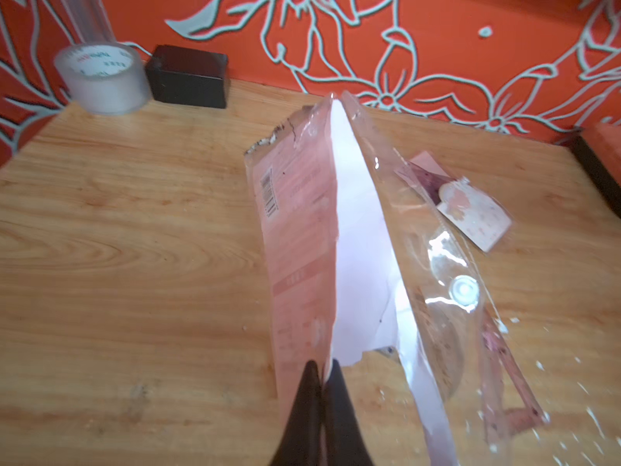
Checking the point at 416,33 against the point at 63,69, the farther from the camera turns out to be the point at 416,33.
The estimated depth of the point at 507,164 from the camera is 0.439 m.
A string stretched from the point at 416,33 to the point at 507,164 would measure 0.260 m.
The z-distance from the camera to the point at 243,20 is 0.405 m.
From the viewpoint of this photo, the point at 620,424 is 0.237 m away.
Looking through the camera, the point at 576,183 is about 0.438 m away.
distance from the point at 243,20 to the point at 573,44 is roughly 0.545 m
